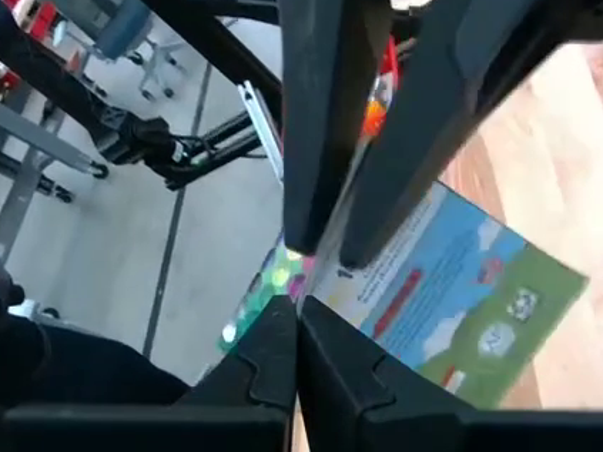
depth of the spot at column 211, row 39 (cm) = 53.9
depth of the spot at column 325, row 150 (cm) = 9.2
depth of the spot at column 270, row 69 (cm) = 62.0
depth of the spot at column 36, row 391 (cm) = 66.2
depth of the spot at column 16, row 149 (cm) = 340.0
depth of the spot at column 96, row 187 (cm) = 338.3
